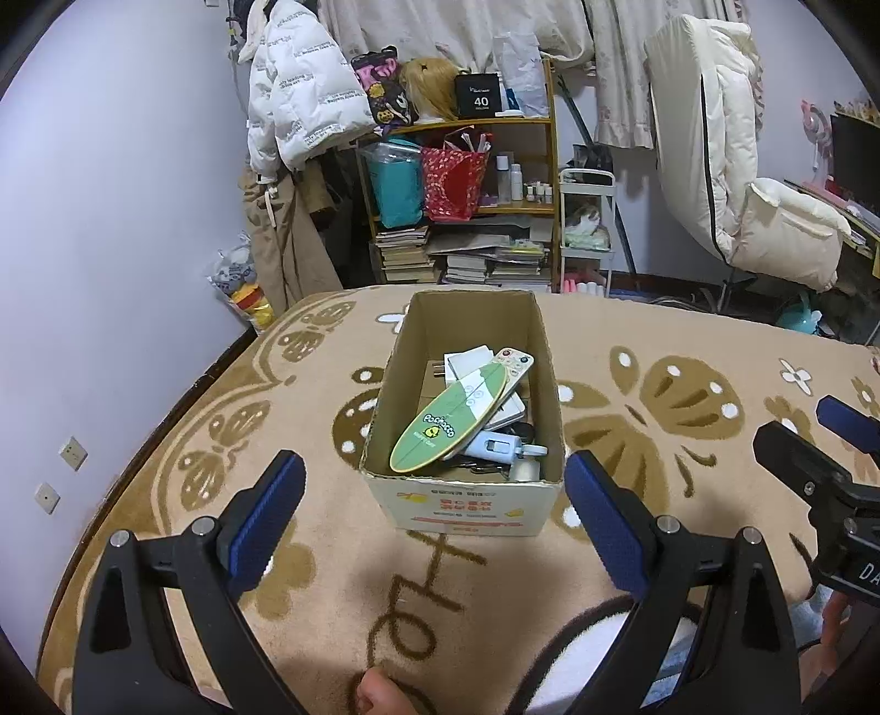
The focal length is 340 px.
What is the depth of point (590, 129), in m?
0.97
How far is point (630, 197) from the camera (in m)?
1.09
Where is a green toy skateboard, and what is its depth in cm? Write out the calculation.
Location: (468, 400)
Edges: (392, 469), (506, 369)
Size in pixels = sqrt((506 - 392)**2 + (469 - 369)**2) = 152 px
Actual size ~ 13.8 cm
Depth = focal length * actual size / size in pixels = 340 * 13.8 / 152 = 30.9 cm
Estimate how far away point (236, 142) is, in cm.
102.9
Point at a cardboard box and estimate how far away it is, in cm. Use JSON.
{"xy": [444, 500], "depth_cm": 22.7}
